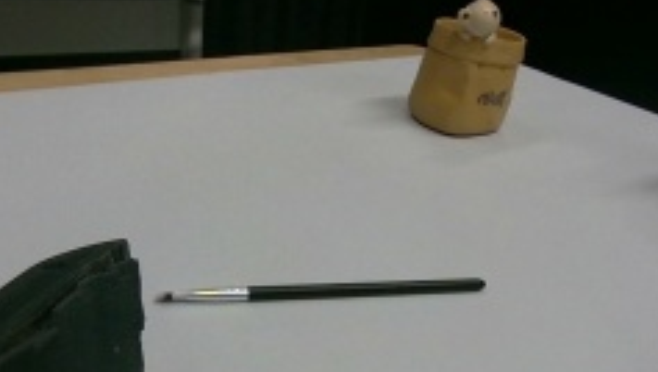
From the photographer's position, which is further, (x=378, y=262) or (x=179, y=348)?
(x=378, y=262)

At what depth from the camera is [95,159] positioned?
35.8cm

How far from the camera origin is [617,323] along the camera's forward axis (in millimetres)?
277

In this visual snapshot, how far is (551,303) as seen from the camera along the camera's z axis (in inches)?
11.23

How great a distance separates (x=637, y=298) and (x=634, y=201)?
0.455 ft

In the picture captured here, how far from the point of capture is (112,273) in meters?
0.086

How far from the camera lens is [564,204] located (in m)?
0.396

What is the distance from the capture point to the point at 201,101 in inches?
18.62

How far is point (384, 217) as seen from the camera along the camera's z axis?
13.45 inches

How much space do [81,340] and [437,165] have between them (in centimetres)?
36.5

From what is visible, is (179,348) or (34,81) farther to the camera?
(34,81)

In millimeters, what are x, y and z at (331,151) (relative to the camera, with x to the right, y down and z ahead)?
(3, -23, 420)

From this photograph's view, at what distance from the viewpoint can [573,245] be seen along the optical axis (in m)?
0.343

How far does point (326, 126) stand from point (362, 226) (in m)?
0.151

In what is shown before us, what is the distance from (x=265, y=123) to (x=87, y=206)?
16.7cm

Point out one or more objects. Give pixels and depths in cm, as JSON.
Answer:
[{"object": "thin black paintbrush", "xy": [326, 290], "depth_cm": 26.5}, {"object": "tan pot", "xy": [462, 84], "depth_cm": 46.4}]

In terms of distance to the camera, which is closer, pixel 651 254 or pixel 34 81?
pixel 651 254

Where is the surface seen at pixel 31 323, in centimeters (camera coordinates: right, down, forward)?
(-3.4, 1.6, 7.1)
